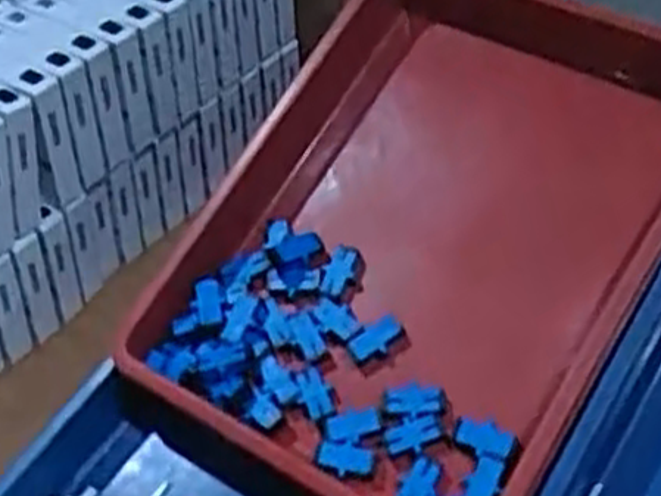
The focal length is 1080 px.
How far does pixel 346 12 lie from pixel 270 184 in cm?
11.8

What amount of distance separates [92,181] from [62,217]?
3.1cm

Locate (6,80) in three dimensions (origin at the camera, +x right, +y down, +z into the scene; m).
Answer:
(-0.186, -0.097, 0.610)

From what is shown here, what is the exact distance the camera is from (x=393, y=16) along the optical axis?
0.676 meters

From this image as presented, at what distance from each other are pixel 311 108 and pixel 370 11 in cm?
7.0

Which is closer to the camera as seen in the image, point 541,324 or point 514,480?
point 514,480

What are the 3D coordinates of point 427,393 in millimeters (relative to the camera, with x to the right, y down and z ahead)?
(51, 77, 572)

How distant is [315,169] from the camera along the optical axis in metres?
0.687

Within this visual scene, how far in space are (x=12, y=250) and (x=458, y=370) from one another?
0.903 ft

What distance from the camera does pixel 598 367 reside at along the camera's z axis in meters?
0.533

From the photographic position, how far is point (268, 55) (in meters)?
0.782

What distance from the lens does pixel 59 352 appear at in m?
0.688

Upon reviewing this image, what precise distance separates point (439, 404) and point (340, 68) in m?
0.223

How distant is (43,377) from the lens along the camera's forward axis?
0.680 meters

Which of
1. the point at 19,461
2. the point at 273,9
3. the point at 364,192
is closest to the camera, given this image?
the point at 19,461

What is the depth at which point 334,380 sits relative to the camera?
0.597 m

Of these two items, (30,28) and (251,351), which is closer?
(251,351)

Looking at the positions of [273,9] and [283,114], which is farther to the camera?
[273,9]

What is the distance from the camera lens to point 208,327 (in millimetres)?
613

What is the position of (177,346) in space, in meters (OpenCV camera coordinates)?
(-0.088, 0.056, 0.613)

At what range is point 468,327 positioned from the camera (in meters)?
0.601

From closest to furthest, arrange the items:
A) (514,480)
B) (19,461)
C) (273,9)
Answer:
1. (514,480)
2. (19,461)
3. (273,9)

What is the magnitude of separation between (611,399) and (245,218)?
0.816ft
